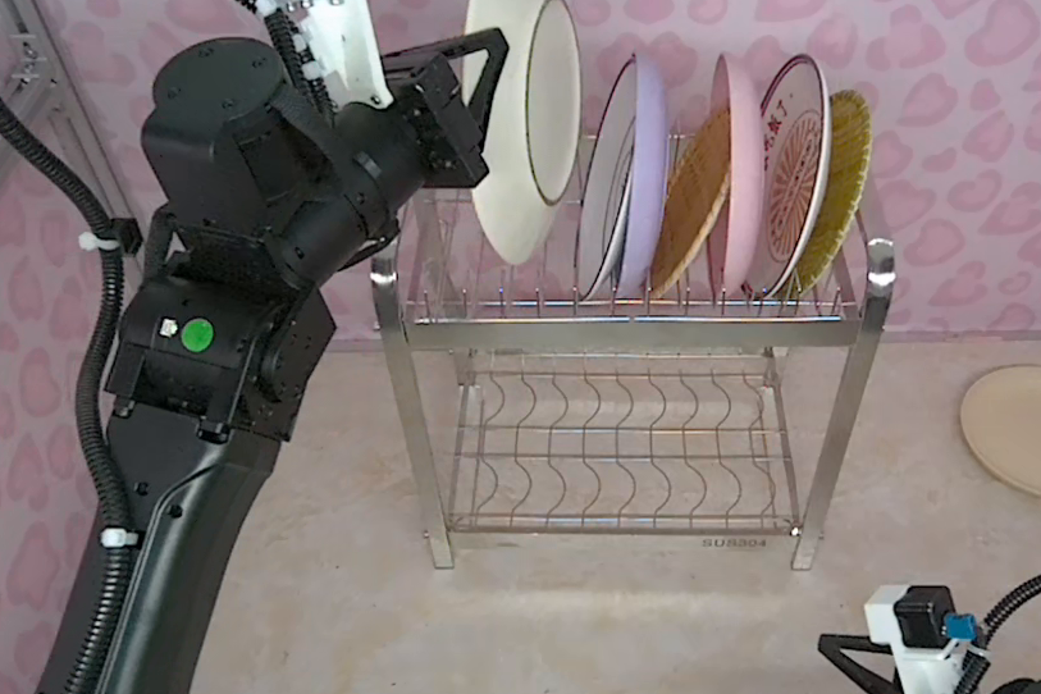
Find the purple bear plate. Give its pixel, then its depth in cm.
(651, 140), 69.8 cm
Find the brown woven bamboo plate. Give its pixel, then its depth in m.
(690, 191), 0.863 m
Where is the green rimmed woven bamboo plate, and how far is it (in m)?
(852, 186), 0.724 m
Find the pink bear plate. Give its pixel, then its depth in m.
(729, 270), 0.744 m
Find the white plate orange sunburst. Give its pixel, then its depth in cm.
(793, 122), 82.3 cm
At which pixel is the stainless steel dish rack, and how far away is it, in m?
(529, 414), 1.103 m
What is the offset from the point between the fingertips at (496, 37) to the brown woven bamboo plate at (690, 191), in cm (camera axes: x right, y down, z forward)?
14.6, 1.9, 29.6
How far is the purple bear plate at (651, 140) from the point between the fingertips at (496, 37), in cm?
16.7
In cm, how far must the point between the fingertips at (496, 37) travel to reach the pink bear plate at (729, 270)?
26.5
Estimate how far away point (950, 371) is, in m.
1.198
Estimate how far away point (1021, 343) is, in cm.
124.0
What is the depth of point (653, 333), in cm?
75.8
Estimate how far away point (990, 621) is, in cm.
58.2
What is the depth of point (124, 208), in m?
1.081
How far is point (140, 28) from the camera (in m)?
0.943
